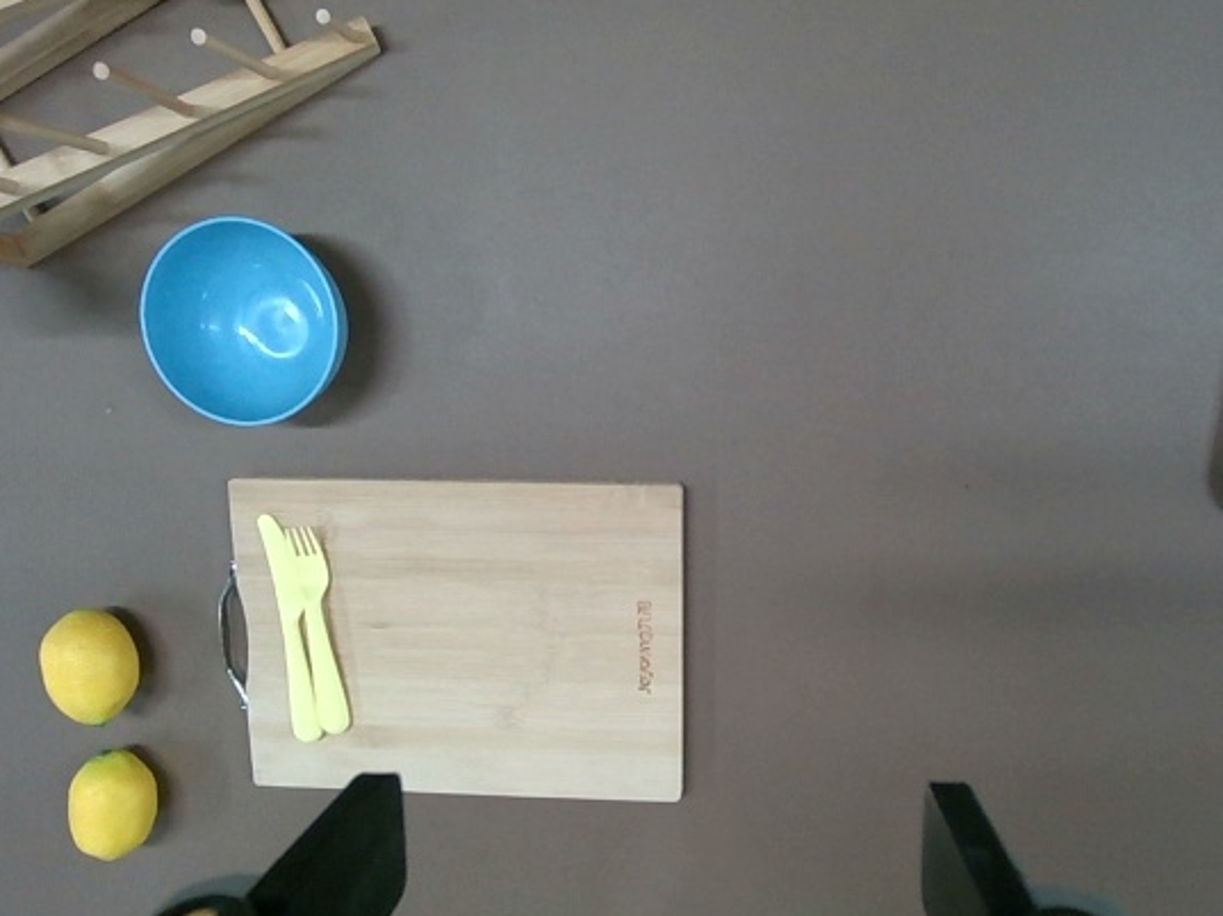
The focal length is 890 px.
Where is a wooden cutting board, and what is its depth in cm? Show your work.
Position in the image: (509, 614)
Edges: (248, 636), (681, 643)
Size in pixels = √((681 - 248)² + (643 - 636)²) = 433 px
Real size ≈ 32.3 cm
Depth = focal length · real size / size in pixels = 890 · 32.3 / 433 = 66.4 cm
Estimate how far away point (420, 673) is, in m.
0.65
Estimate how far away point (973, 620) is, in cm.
64.0
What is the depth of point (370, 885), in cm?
13.7
